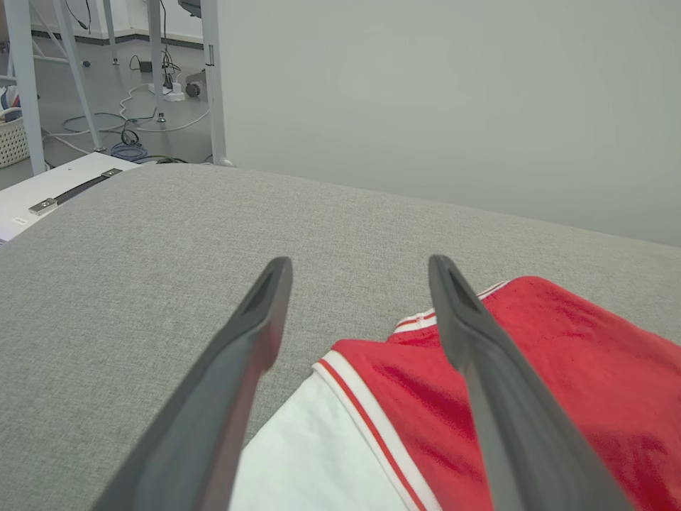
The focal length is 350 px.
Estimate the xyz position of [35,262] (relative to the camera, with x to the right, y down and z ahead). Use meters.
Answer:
(-0.255, 0.006, 0.286)

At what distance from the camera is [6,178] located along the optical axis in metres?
0.996

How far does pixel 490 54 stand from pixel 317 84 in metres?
0.287

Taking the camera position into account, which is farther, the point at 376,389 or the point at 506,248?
the point at 506,248

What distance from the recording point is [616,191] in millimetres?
626

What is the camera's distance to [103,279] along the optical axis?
273 millimetres

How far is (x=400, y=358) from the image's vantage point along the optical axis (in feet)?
0.687

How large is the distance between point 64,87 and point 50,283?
6.541ft

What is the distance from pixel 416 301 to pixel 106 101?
6.213 ft

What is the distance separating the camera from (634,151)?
0.577 metres

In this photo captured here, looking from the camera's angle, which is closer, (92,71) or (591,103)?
(591,103)

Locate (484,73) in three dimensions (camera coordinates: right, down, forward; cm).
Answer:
(23.5, -29.6, 54.4)

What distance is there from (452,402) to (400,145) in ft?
1.754

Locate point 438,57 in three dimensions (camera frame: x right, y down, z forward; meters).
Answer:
(0.158, -0.321, 0.542)

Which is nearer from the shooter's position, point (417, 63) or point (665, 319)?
point (665, 319)

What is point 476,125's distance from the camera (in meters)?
0.597

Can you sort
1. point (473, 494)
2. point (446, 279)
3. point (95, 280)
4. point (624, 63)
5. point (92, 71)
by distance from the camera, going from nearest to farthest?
point (446, 279) → point (473, 494) → point (95, 280) → point (624, 63) → point (92, 71)

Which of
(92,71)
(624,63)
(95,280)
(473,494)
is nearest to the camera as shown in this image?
(473,494)

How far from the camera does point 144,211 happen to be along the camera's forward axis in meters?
0.351

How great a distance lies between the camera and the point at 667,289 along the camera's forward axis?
351 mm

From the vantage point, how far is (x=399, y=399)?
0.653 ft

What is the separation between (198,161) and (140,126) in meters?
0.411

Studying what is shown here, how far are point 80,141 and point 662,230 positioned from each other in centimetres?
171.2
